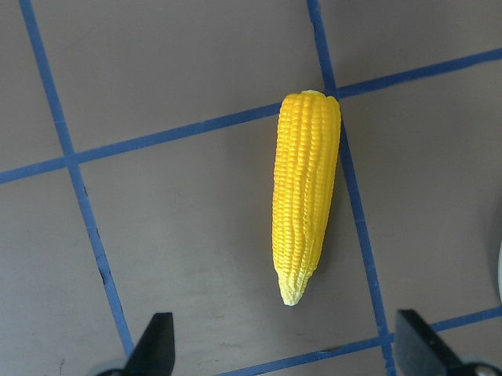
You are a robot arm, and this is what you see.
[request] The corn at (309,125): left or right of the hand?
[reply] Right.
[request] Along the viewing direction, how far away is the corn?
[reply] 27.8 centimetres.
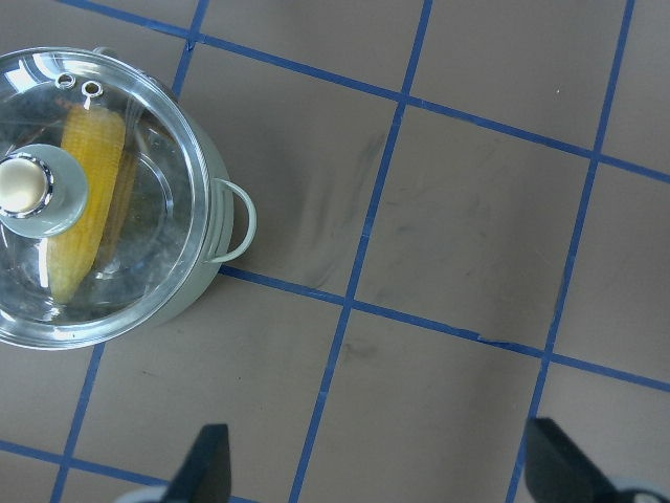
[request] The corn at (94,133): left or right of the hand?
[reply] Left.
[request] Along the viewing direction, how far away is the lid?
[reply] 43.3 centimetres.
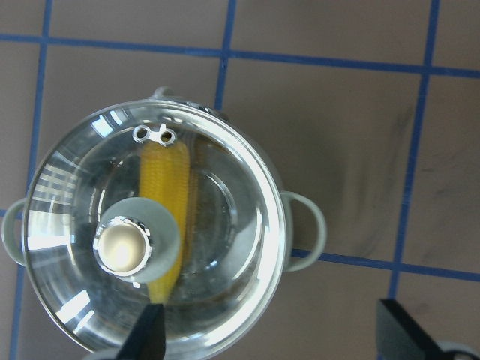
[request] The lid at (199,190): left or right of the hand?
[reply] Left.
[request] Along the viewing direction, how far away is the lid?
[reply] 33.7 centimetres.
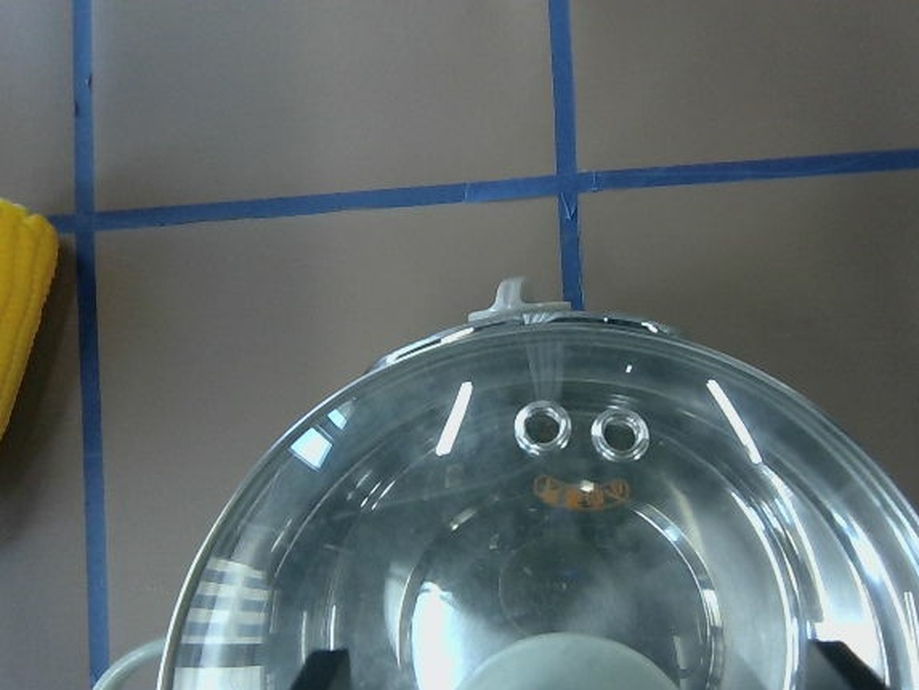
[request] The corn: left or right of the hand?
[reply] Left.
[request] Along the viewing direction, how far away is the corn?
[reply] 33.8 centimetres.
